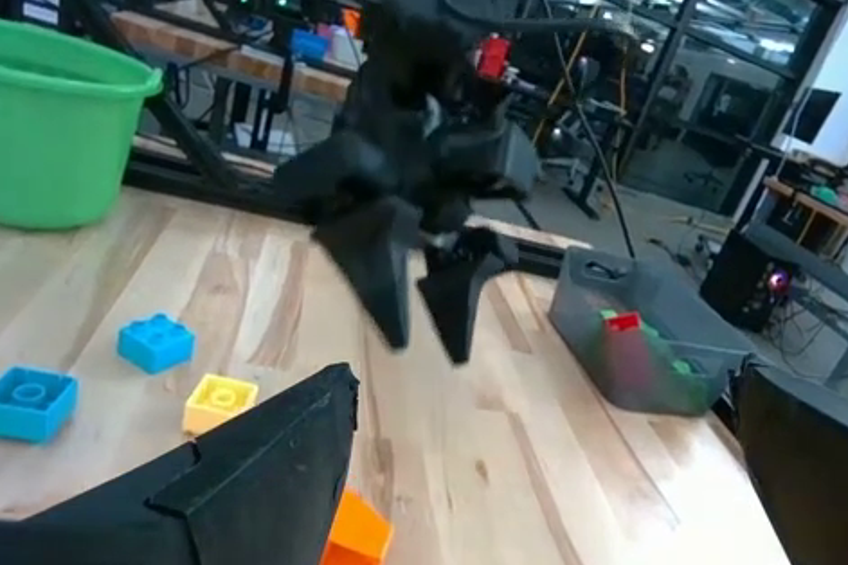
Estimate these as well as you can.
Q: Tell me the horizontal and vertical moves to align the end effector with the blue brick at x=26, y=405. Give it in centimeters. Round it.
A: left 25 centimeters, then down 10 centimeters
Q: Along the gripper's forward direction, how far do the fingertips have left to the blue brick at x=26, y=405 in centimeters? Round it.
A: 16 centimeters
